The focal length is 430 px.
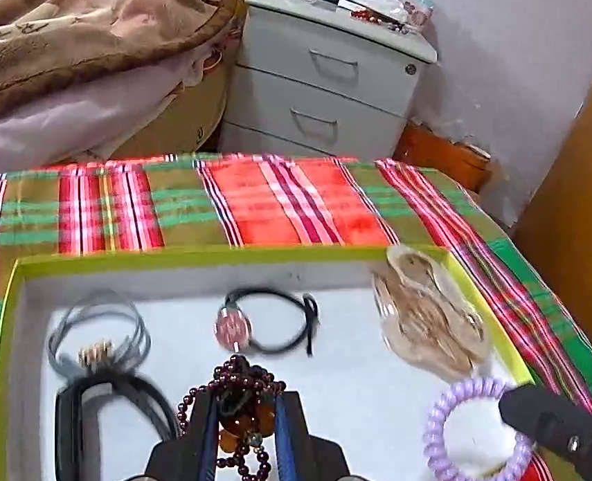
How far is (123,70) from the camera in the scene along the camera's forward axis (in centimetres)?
51.2

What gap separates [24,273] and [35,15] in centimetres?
83.8

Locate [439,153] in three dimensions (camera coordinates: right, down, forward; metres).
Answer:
(0.399, -0.245, 1.123)

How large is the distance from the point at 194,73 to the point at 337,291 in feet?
2.125

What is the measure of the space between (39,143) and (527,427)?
0.500 meters

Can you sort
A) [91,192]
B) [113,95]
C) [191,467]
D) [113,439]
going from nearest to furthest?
[191,467], [113,439], [91,192], [113,95]

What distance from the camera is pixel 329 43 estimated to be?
2.618 feet

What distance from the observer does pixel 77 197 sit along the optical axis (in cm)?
27.2

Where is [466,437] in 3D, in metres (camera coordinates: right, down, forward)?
(0.102, 0.110, 0.214)

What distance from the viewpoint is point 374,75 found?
825 millimetres

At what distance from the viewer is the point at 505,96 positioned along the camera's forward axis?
1.196m

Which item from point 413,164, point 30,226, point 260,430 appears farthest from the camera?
point 413,164

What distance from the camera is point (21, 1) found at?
0.699 m

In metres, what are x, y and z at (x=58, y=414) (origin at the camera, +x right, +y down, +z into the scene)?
(-0.095, 0.069, 0.142)

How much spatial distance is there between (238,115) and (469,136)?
28.60 inches

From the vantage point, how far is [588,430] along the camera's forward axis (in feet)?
0.392

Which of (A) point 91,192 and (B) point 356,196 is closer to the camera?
(A) point 91,192

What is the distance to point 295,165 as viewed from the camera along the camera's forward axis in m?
0.376

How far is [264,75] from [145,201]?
0.661 metres

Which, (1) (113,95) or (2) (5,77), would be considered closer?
(2) (5,77)

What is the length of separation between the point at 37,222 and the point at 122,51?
38.6cm

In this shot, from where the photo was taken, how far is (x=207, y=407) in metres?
0.101

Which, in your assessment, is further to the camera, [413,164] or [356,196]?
[413,164]
